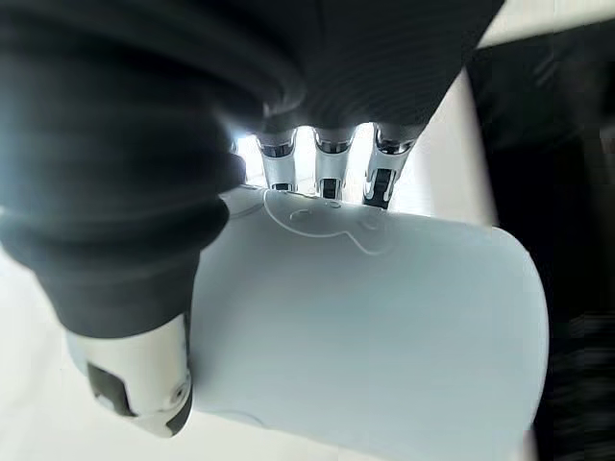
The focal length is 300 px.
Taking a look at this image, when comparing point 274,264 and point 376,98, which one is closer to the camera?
point 376,98

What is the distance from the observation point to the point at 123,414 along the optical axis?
0.083m

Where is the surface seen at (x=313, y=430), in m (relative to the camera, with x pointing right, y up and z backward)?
(0.007, -0.062, -0.102)

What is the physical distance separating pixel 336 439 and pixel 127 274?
0.086m

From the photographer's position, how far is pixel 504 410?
0.097 m

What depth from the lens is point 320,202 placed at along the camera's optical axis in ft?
0.405

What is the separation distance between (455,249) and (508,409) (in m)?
0.056

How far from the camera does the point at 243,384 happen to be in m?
0.102

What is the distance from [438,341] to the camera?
10.4cm

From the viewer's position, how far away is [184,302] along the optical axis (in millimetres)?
77

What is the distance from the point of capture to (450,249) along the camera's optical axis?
118 millimetres

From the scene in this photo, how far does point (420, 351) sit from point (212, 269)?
3.00 inches

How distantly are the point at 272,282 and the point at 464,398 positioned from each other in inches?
2.86

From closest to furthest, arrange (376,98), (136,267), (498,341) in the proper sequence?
(136,267) < (376,98) < (498,341)

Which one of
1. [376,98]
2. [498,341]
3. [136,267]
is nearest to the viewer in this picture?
[136,267]

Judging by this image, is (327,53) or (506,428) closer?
(327,53)

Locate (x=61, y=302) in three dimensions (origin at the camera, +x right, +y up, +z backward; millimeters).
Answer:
(-50, -12, -65)

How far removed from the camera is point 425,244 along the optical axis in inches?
4.65

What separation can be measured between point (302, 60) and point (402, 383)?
0.098 metres

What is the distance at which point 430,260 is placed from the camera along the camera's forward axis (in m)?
0.114

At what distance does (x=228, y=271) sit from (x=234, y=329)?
0.020m

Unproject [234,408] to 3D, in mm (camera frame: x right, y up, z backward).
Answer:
(-20, -55, -105)
